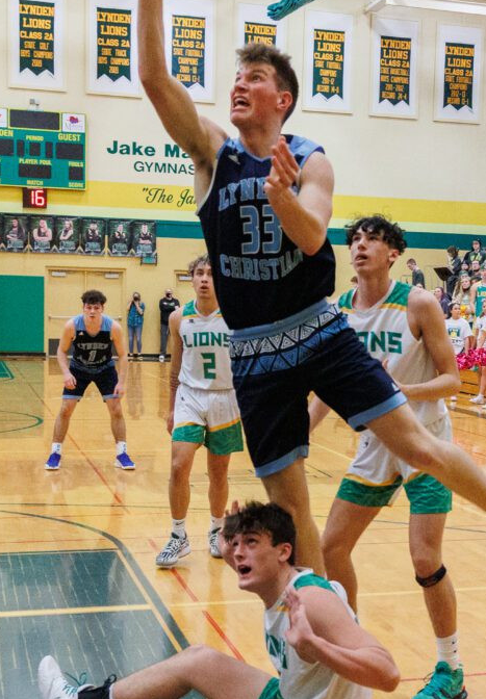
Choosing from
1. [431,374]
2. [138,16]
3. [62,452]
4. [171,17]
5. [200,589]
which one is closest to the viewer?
[138,16]

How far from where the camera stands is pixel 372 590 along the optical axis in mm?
5145

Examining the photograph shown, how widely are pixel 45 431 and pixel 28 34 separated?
13.9m

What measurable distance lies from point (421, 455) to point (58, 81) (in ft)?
68.1

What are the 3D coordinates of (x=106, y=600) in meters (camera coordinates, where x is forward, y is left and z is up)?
(4.85, 0.69, -1.27)

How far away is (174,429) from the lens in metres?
5.86

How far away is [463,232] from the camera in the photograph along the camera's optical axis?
80.1 ft

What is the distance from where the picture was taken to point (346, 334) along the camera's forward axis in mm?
3102

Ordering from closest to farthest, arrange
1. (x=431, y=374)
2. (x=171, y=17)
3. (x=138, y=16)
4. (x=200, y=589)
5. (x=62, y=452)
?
(x=138, y=16)
(x=431, y=374)
(x=200, y=589)
(x=62, y=452)
(x=171, y=17)

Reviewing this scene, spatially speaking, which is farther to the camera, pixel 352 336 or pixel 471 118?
pixel 471 118

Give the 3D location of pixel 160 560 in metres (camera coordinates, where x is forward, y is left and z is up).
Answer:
(5.49, 0.47, -1.21)

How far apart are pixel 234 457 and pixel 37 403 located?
4.71 m

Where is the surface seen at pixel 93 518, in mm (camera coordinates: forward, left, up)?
(6747, 1052, -1190)

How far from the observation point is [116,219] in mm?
22815

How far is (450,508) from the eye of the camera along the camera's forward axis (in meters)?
3.69

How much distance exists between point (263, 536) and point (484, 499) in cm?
88

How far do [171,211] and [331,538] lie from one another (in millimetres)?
20106

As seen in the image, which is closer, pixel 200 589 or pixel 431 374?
pixel 431 374

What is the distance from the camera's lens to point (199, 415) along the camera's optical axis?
19.1ft

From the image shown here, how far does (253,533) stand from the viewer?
9.25 ft

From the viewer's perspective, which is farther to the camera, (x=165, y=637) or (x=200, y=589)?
(x=200, y=589)

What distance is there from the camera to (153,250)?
23.1 m

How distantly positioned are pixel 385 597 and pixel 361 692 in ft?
7.32
